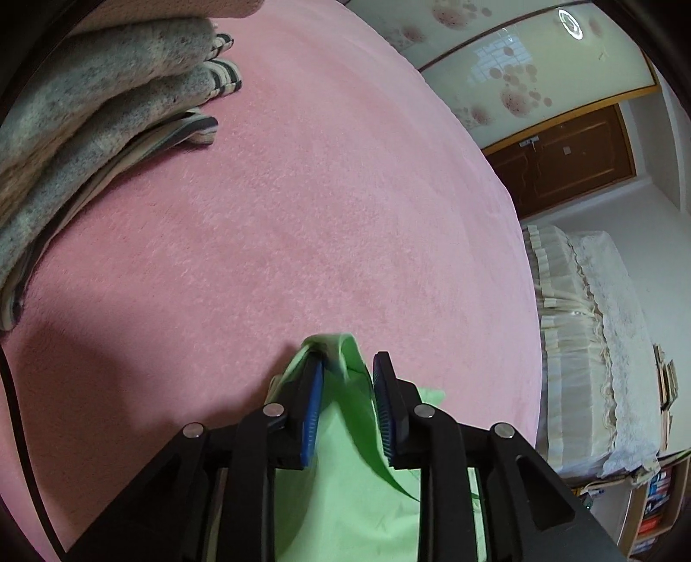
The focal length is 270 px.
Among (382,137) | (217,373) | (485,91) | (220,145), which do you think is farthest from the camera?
(485,91)

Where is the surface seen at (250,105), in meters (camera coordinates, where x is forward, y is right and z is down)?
(0.133, -0.061, -0.121)

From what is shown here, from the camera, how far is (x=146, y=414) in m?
0.067

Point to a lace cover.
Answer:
(583, 346)

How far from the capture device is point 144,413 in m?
0.066

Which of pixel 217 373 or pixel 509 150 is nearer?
pixel 217 373

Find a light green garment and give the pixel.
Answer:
(346, 497)

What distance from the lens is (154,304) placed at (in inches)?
3.13

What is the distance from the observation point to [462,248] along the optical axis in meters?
0.296

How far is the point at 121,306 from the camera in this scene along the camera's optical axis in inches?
2.77

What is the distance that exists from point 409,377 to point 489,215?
0.507 meters

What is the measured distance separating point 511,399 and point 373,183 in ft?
1.136

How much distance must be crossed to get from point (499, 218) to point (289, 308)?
2.258 feet

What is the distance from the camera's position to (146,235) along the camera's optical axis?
82mm

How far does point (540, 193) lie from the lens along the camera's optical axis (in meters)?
2.003

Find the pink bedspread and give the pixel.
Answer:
[302, 216]

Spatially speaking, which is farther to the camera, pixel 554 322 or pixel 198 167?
pixel 554 322

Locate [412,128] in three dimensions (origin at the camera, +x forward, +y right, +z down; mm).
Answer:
(328, 100, -243)

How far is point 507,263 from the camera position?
0.490 m

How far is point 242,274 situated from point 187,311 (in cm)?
2.9
